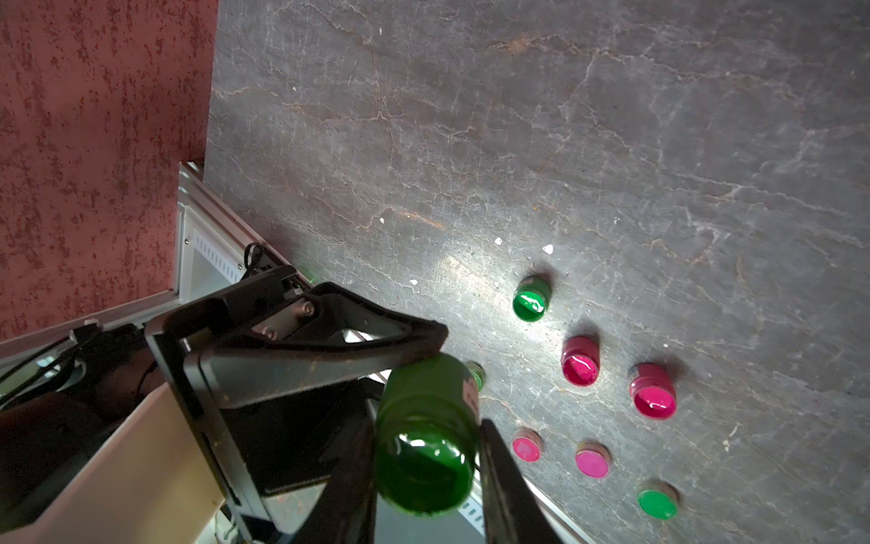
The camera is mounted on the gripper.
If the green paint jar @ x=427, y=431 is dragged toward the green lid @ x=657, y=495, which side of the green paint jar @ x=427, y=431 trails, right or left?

Left

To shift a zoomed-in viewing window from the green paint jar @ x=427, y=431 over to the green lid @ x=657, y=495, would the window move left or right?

Right

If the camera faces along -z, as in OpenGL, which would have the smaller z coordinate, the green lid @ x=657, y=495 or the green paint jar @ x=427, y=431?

The green lid

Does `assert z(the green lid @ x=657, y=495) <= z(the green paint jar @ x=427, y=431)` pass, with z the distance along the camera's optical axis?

No

